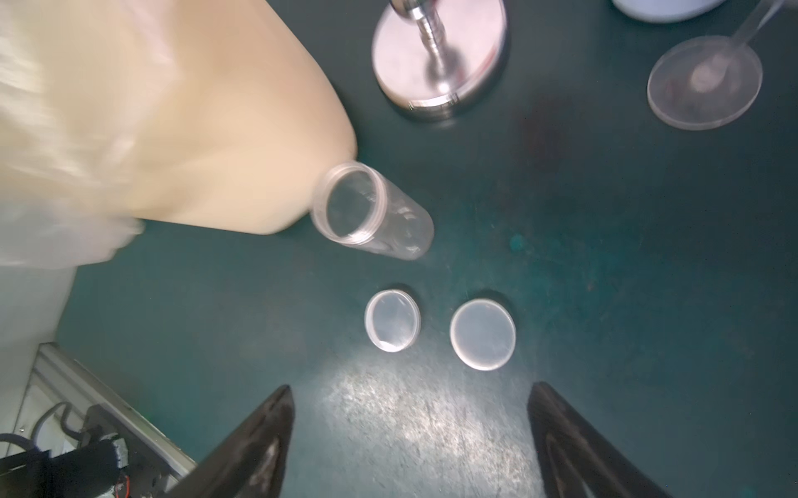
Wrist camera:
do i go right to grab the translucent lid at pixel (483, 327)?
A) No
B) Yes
B
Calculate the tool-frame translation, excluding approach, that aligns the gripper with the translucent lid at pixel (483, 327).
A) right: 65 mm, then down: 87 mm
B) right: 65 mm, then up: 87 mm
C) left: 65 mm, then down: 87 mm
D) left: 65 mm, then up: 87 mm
A
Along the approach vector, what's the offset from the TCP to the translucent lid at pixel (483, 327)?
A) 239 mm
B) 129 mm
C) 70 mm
B
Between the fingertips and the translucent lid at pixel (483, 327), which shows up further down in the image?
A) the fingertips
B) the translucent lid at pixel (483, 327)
A
